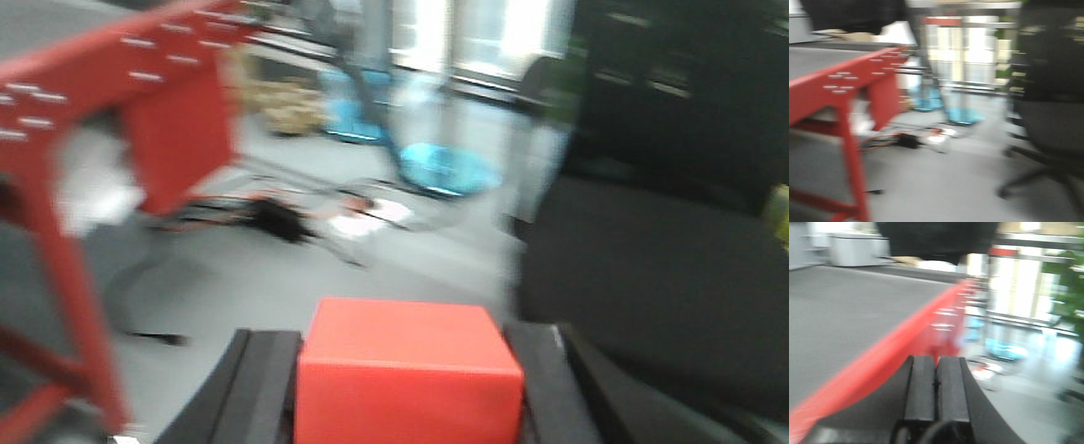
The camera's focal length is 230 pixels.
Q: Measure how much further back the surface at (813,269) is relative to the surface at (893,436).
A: 93.2 centimetres
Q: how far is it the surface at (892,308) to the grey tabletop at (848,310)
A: 11.9 centimetres
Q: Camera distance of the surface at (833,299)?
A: 70.2 centimetres
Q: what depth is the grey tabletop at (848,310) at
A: 62.4 centimetres
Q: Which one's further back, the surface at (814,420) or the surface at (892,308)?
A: the surface at (892,308)
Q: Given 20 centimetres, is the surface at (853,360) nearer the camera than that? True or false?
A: false
